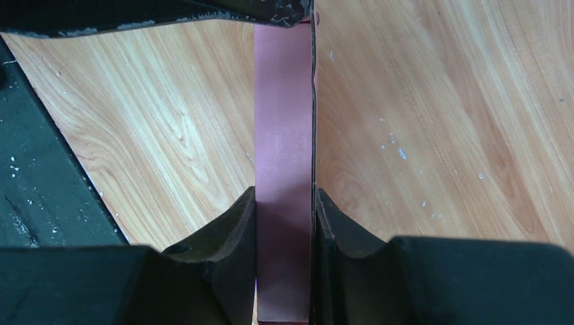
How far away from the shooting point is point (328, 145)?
198mm

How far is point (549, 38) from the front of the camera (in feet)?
0.573

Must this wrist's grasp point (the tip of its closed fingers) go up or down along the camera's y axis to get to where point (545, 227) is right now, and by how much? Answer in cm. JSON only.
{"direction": "down", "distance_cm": 2.7}

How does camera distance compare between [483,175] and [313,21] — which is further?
[483,175]

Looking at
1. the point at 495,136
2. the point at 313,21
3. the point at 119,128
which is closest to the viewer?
the point at 313,21

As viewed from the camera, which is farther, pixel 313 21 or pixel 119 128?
pixel 119 128

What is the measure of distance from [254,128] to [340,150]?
0.098m

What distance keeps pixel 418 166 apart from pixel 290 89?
127 mm

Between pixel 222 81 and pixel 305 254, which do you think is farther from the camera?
pixel 222 81

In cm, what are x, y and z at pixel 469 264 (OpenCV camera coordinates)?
(2.1, 1.2, 3.2)

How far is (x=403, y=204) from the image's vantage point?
0.199 m

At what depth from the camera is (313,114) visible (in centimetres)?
10.9

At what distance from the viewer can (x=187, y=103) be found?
20.2 cm

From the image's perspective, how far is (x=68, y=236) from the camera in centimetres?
22.5

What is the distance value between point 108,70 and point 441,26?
22.4cm

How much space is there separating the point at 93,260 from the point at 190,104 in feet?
0.595

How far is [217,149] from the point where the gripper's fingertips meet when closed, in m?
0.074

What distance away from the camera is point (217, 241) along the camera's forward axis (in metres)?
0.080

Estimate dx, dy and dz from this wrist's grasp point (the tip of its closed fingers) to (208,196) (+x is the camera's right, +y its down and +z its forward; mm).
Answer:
(-49, 8, 62)

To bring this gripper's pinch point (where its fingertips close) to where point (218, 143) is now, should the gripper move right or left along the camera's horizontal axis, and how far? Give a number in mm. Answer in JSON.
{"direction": "left", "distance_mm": 40}

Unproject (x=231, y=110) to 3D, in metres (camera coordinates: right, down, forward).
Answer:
(-0.036, -0.035, 0.200)

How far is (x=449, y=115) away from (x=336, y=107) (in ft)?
0.239

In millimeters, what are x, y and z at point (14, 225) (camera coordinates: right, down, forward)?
(-208, 50, 222)

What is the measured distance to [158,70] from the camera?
0.200 meters

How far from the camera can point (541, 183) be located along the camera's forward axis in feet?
0.618

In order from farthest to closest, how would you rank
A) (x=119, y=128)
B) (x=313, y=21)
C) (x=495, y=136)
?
1. (x=119, y=128)
2. (x=495, y=136)
3. (x=313, y=21)

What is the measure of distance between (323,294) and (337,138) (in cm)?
13.1
